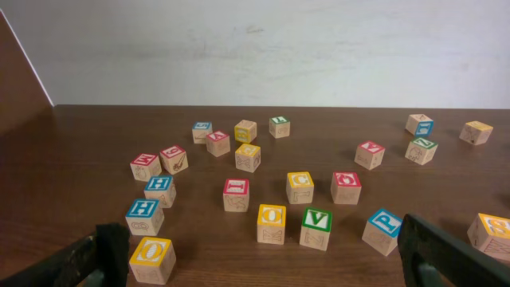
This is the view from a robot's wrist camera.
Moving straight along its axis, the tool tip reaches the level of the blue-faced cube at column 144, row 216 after 15 cm.
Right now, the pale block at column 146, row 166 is 31 cm from the gripper tips.
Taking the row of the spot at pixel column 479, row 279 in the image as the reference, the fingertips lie above it.
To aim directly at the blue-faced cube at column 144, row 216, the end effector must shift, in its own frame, down.
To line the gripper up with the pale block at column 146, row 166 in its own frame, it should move 16 cm left and 12 cm down.
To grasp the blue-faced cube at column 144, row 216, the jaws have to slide left.
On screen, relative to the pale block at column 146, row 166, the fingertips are lower.
